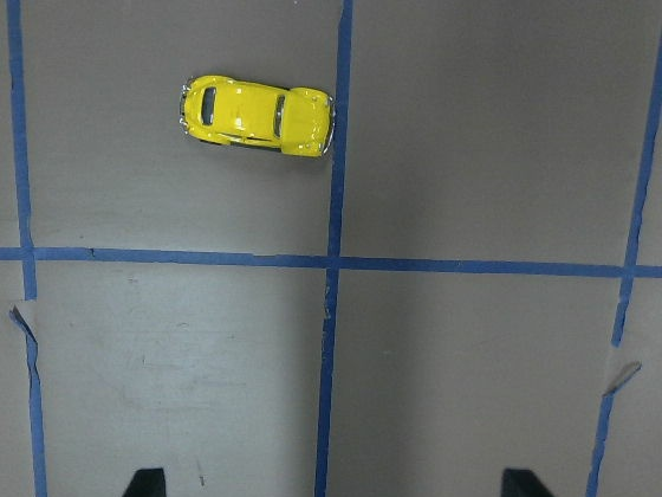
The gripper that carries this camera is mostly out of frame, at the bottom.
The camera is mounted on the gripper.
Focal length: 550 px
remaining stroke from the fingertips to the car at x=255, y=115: 0.244 m.
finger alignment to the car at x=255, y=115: Left: 0.036 m / up: 0.151 m.
